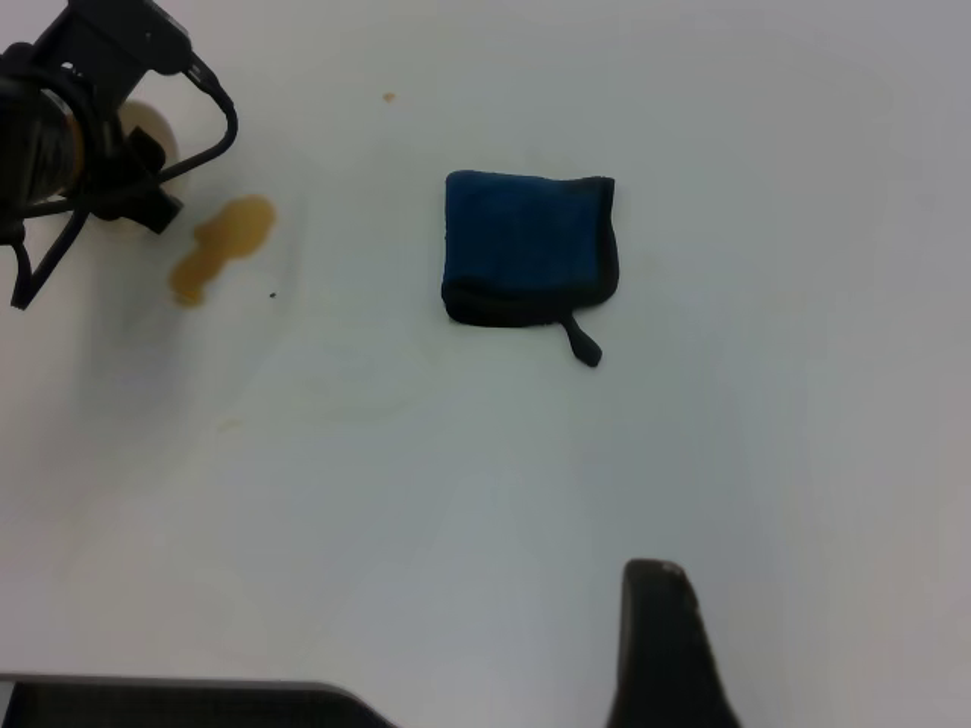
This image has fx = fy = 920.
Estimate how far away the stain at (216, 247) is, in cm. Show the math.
True size ≈ 9.1 cm
Opposite edges: (173, 290), (266, 200)
Size in pixels = √((266 − 173)² + (290 − 200)²) = 129 px
Distance from the camera = focal length × true size ÷ size in pixels = 920 × 9.1 ÷ 129 = 64.9 cm
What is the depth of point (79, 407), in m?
0.559
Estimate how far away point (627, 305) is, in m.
0.577
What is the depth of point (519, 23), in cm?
72.7
